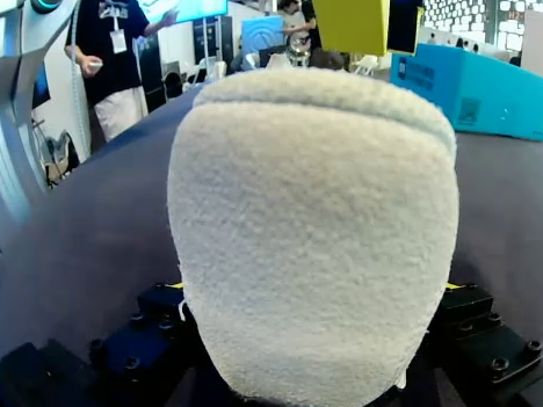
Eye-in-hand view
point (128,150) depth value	35.9 centimeters
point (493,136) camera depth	28.2 centimeters
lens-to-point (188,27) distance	331.2 centimeters
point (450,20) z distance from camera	354.9 centimeters
